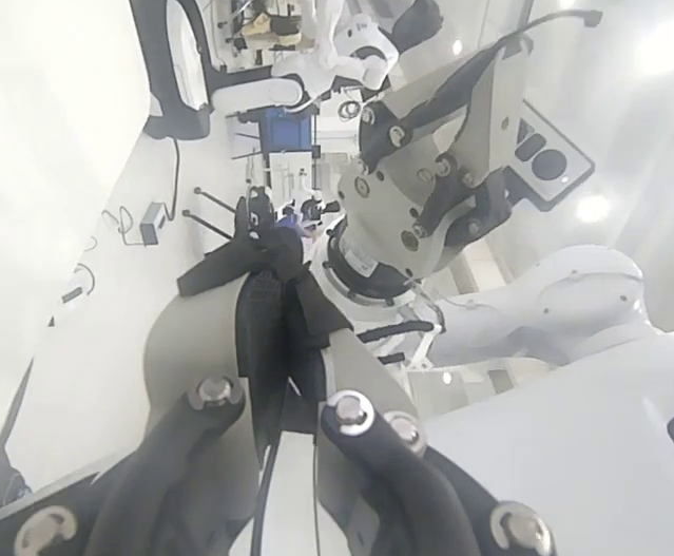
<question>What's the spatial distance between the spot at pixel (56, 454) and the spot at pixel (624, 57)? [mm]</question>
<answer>It comes to 5190 millimetres.</answer>
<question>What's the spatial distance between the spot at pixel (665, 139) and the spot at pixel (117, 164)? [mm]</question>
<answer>It comes to 4811 millimetres.</answer>
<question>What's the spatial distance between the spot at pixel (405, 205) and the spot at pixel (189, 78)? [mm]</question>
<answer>It comes to 2330 millimetres.</answer>
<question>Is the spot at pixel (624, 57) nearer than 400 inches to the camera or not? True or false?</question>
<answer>True</answer>
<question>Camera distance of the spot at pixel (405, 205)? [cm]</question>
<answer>23.3 centimetres or so.</answer>
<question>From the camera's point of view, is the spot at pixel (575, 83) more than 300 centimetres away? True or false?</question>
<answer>True</answer>
